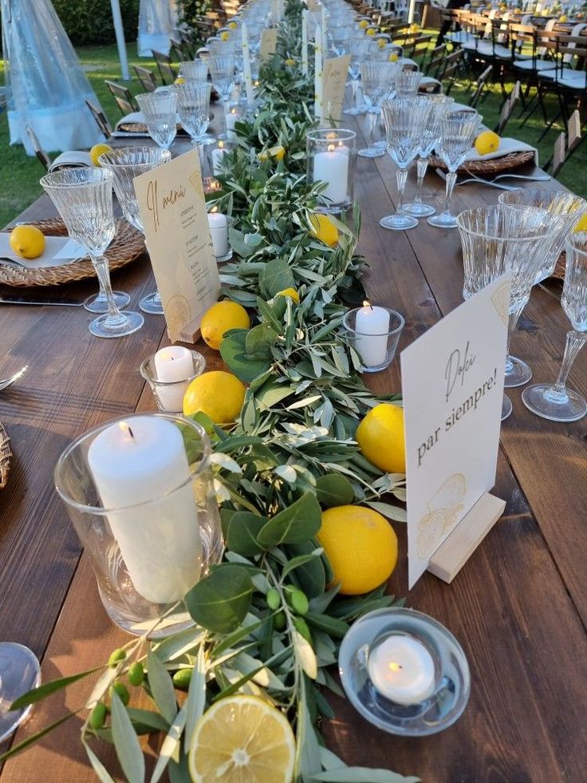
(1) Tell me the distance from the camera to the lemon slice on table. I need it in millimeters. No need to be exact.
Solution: Roughly 403 millimetres.
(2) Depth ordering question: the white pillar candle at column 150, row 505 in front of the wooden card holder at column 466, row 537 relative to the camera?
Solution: yes
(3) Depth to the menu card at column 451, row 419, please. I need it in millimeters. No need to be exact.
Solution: Maybe 506 millimetres.
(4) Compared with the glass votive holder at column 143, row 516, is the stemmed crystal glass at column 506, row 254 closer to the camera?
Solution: no
